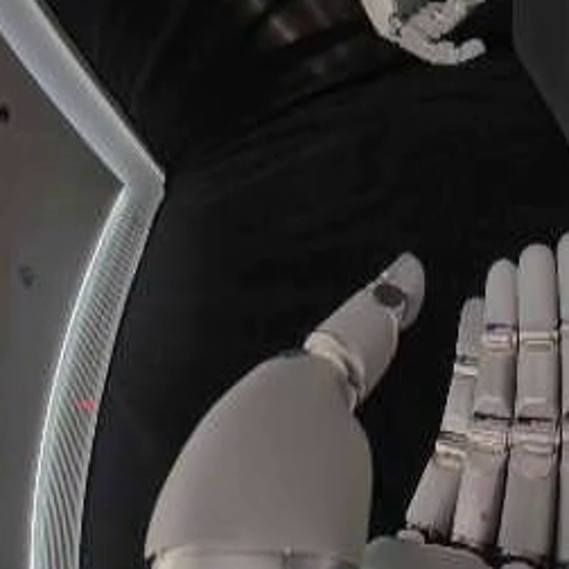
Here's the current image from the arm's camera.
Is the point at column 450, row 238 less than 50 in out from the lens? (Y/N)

Y

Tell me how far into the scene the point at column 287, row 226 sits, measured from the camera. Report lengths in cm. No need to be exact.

107 cm, roughly.

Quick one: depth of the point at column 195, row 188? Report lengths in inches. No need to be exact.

I'd estimate 63 in.

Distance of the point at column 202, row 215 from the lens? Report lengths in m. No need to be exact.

I'd estimate 1.41 m.

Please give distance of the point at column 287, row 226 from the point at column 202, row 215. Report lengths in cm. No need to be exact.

The distance is about 52 cm.

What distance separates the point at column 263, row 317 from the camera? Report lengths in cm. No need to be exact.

92 cm or so.

